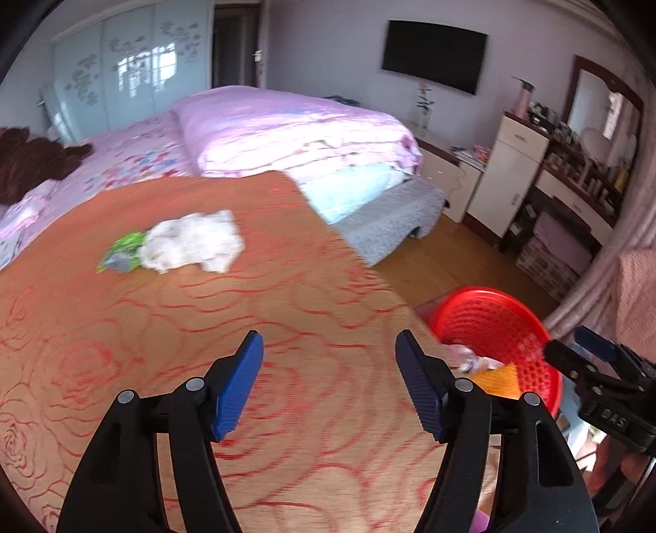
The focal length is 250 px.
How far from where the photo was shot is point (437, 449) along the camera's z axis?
0.391 ft

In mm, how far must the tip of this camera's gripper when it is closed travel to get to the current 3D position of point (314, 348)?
39

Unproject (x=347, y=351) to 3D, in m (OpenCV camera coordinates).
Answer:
(0.013, 0.053, 0.165)

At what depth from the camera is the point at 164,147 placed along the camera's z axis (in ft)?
2.555

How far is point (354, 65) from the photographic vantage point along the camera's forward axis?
1874 mm

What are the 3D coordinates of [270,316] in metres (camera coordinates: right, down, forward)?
(-0.041, 0.031, 0.178)

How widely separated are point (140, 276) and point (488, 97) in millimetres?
1983

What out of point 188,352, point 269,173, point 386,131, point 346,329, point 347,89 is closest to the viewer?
point 188,352

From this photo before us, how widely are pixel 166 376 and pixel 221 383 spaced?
0.312ft

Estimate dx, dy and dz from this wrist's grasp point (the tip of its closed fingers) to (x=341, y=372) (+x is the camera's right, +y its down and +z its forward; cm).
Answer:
(0.9, 2.9, 2.4)

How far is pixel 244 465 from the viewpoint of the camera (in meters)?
0.104

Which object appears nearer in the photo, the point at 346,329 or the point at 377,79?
the point at 346,329

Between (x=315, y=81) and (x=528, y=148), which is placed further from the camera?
(x=315, y=81)

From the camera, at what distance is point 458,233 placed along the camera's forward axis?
1367 mm

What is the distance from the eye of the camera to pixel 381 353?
0.167 metres

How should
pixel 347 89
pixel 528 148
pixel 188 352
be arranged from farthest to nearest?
pixel 347 89
pixel 528 148
pixel 188 352

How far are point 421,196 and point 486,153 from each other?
639 millimetres

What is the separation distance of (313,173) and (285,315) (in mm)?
616

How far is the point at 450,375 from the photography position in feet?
0.257

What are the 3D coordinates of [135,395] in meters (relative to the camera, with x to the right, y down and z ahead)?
(-0.065, 0.041, 0.060)

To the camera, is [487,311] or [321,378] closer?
[321,378]

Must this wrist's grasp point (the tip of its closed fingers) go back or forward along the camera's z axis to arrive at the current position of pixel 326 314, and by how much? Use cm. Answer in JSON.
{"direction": "forward", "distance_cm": 5.4}

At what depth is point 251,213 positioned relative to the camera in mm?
264

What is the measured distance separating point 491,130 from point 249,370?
192.9 centimetres

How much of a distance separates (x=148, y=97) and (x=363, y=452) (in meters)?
3.739

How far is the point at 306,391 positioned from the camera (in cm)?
14.3

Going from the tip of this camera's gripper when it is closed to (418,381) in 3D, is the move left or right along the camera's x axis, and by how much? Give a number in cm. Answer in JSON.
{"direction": "right", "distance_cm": 3.4}
